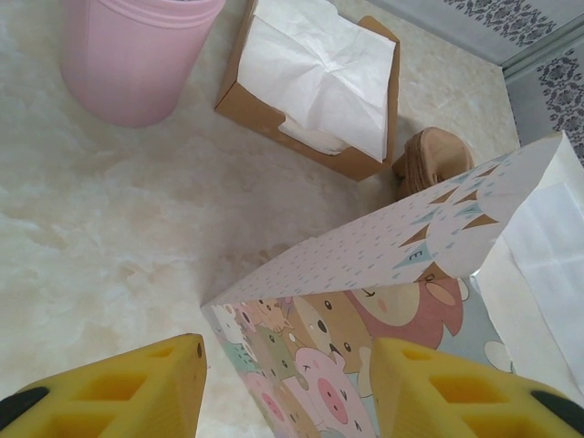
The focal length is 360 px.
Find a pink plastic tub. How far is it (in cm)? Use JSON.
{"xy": [130, 50], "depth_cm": 24.1}
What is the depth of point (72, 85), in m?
0.305
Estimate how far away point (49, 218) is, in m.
0.286
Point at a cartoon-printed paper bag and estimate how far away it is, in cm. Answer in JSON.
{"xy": [394, 274], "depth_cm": 13.7}
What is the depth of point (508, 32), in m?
0.725
